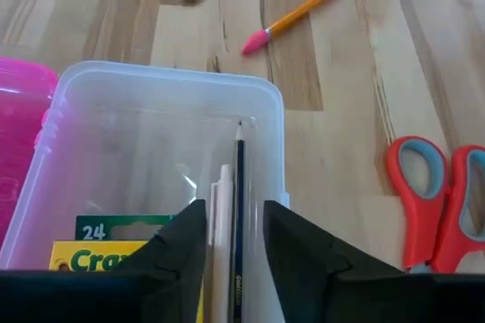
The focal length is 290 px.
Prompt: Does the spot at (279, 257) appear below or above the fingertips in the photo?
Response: below

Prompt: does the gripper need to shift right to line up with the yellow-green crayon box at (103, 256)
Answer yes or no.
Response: no

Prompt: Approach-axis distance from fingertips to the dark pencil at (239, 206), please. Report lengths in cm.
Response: about 6.0 cm

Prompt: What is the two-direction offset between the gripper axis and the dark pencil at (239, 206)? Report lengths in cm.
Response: right 0.5 cm / down 2.9 cm

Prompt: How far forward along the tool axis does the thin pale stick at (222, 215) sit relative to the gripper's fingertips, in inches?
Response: about 2.2 in

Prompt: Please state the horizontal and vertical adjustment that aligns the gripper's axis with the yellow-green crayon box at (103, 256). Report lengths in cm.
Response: left 6.0 cm / down 3.0 cm

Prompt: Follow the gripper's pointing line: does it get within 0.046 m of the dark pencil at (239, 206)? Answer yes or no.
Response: yes

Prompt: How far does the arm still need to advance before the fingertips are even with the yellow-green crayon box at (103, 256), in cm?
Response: about 1.3 cm

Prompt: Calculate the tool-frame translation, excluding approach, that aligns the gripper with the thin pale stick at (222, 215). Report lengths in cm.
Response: left 0.5 cm / down 3.3 cm

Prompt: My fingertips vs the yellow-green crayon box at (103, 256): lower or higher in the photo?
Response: higher

